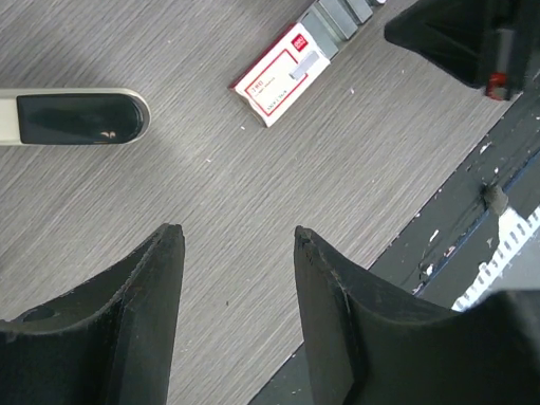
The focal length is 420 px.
the red-and-white printed box near (293, 63) - width (millimetres): 38
real length of the red-and-white printed box near (293, 63) (millimetres): 66
